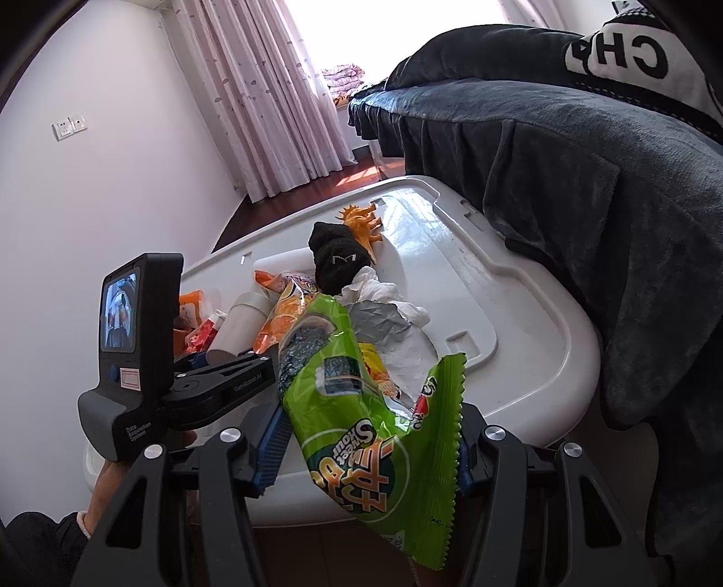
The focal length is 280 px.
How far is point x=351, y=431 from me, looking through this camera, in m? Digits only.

0.082

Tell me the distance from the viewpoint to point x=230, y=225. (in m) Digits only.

1.498

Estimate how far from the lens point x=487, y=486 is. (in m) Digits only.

0.060

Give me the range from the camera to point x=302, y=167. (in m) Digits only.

1.717

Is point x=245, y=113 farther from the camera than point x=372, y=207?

Yes

